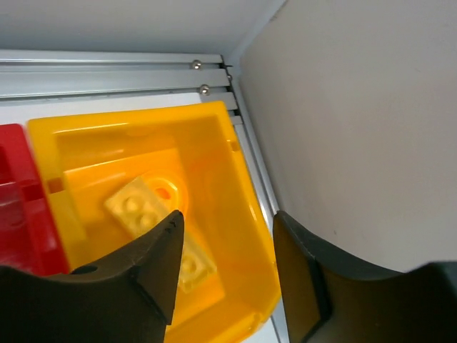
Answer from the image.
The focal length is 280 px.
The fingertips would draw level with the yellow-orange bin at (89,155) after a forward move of 5.5 cm.
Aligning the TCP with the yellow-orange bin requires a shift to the left.
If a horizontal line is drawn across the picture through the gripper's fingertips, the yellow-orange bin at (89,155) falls above it.
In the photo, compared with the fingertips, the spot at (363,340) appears lower.
